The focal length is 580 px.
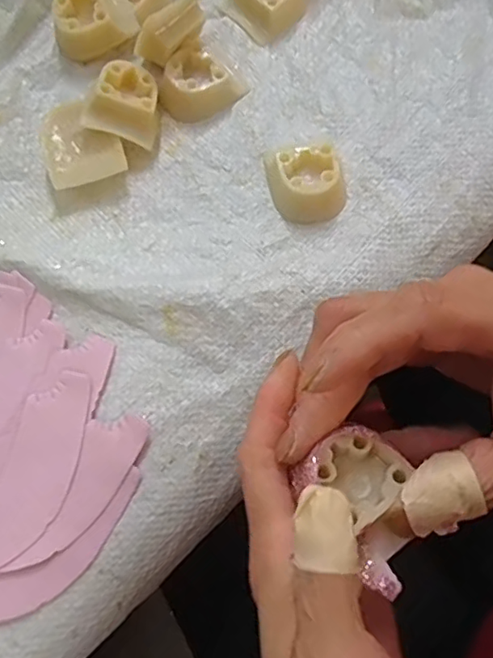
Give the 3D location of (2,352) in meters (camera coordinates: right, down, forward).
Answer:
(-0.117, 0.011, 0.276)

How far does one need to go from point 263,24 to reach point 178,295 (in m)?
0.170

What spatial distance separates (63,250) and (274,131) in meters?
0.130

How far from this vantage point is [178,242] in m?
0.293

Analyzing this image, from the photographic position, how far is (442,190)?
29.8 centimetres

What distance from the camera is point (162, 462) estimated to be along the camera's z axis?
26.4 cm

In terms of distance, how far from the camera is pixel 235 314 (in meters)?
0.276

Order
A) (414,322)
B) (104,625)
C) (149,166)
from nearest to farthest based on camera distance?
1. (414,322)
2. (104,625)
3. (149,166)

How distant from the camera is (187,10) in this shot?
0.977 feet

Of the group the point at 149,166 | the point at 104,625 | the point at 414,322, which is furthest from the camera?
the point at 149,166

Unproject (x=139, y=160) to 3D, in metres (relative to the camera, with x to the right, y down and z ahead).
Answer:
(-0.058, -0.091, 0.309)

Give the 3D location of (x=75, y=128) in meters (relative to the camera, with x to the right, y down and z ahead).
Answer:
(-0.088, -0.103, 0.294)

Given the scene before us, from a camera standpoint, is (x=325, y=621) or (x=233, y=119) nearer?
(x=325, y=621)

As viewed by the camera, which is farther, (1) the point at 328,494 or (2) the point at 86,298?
(2) the point at 86,298

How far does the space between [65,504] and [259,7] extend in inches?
11.04

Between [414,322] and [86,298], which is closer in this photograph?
[414,322]

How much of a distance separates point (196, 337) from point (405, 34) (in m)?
0.214

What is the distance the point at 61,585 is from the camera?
249mm

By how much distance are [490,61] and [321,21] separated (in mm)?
99

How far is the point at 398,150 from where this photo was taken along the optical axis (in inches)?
12.05

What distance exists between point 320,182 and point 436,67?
10.6 cm

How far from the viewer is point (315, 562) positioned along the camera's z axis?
0.553ft

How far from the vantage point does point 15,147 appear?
1.010 feet
